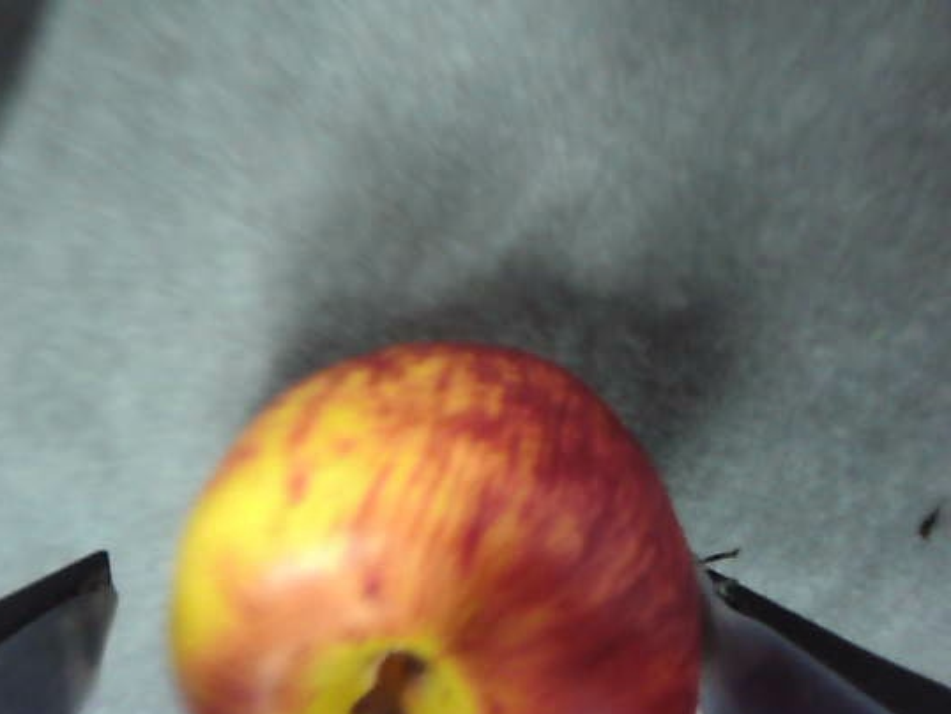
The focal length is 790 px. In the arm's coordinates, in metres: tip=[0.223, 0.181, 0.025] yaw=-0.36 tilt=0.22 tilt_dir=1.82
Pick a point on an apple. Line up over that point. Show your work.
Apple: pixel (476, 479)
Spot straight below the gripper: (398, 575)
Error right in the picture: about 0.013 m
Error up in the picture: about 0.026 m
Picture right, in the arm's axes = (cos(yaw), sin(yaw)) = (cos(-0.36), sin(-0.36)) = (0.936, -0.352)
Picture up, in the arm's axes = (-sin(yaw), cos(yaw)) = (0.352, 0.936)
Move = error right * picture right + error up * picture up = 0.013 * (0.936, -0.352) + 0.026 * (0.352, 0.936) = (0.021, 0.020) m
New position = tip + move = (0.223, 0.181) + (0.021, 0.020) = (0.244, 0.201) m
Length of the move = sqrt(0.021^2 + 0.020^2) = 0.029 m
Lined up to begin with (within 0.02 m)? 0.029 >= 0.02, so no
